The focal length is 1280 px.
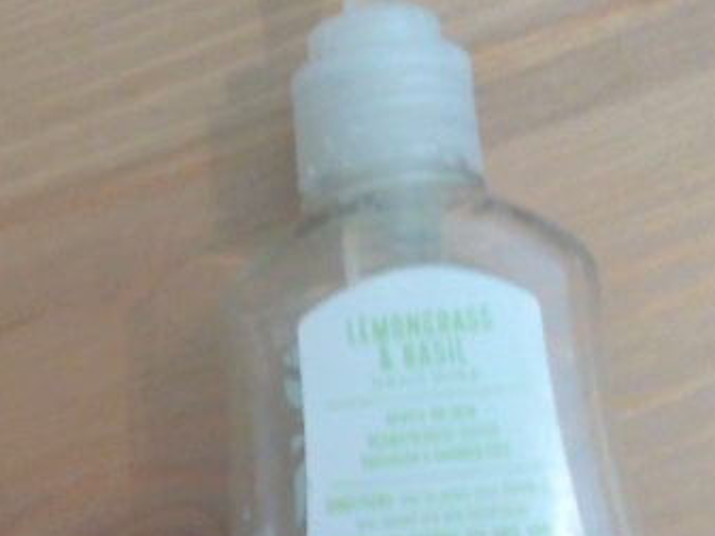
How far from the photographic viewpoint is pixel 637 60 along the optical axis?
0.223 meters

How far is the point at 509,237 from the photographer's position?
190mm

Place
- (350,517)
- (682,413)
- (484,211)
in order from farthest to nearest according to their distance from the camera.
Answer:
1. (682,413)
2. (484,211)
3. (350,517)

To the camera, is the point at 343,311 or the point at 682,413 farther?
the point at 682,413

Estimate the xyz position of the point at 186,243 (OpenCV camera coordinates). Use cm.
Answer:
(-2.8, -0.4, 21.1)

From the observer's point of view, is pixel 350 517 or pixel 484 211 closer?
pixel 350 517

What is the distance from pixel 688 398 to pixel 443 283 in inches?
2.21

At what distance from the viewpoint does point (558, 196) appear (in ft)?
0.713

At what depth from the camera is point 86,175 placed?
21.2cm

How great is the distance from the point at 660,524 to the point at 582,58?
7.7cm

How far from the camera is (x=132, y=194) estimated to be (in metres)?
0.212

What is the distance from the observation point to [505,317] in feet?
0.589

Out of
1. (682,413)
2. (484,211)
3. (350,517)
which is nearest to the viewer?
(350,517)

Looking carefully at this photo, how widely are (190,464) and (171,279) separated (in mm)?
31

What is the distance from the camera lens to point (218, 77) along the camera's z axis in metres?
0.217

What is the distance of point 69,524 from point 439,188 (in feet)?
0.258

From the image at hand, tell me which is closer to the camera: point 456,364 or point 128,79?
point 456,364

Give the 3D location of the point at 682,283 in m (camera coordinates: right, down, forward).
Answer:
(0.052, 0.003, 0.216)

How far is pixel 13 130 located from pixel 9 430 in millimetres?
50

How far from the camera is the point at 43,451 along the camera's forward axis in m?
0.202

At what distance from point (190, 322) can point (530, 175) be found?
61 mm

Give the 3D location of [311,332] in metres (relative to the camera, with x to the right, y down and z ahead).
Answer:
(-0.006, 0.009, 0.179)

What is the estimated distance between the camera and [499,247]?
7.36 inches
